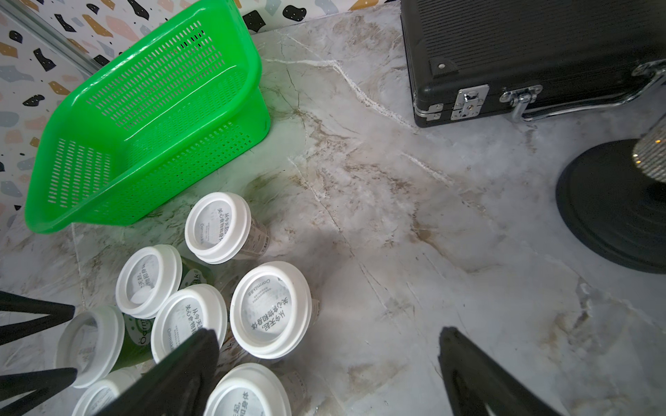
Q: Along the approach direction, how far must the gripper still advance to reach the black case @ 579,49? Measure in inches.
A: 7.1 inches
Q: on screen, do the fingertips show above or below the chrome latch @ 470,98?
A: below
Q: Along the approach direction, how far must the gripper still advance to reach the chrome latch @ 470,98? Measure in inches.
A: 7.7 inches
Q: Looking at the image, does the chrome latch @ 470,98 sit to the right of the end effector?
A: yes
